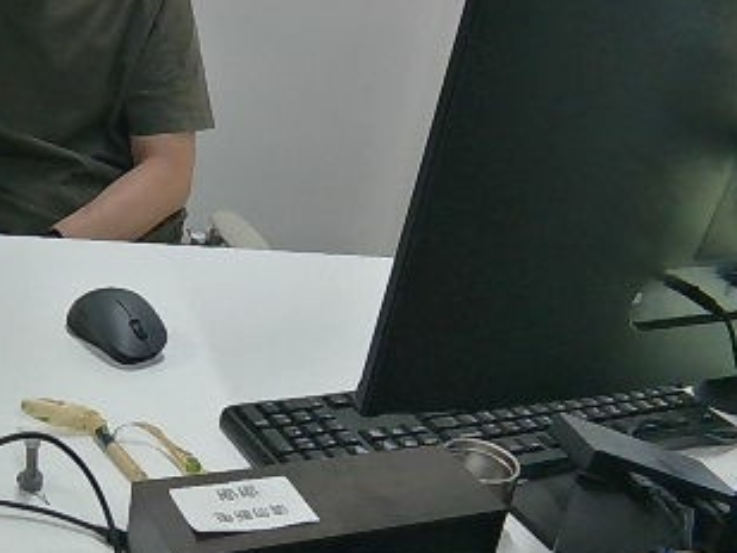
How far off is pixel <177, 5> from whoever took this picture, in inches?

56.5 in

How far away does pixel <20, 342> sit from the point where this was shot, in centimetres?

92.8 cm

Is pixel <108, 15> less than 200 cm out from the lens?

yep

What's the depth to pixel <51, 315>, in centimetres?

98.2 cm

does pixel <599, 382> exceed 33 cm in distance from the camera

yep

